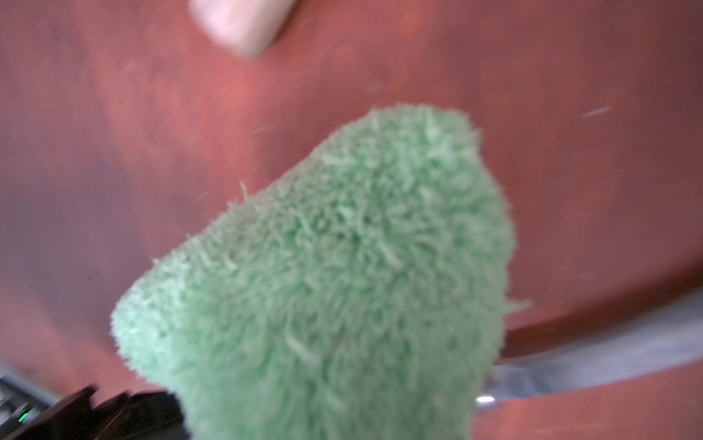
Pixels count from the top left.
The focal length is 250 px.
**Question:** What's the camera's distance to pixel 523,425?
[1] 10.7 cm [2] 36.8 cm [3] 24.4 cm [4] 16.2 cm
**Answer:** 1

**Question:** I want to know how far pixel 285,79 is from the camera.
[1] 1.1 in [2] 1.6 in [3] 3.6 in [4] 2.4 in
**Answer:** 3

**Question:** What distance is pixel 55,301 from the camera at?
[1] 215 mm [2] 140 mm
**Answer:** 1

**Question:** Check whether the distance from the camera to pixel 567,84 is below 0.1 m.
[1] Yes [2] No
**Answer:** 1

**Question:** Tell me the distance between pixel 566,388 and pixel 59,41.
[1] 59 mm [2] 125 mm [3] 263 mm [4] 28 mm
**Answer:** 3

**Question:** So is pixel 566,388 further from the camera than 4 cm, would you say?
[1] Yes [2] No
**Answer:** 1

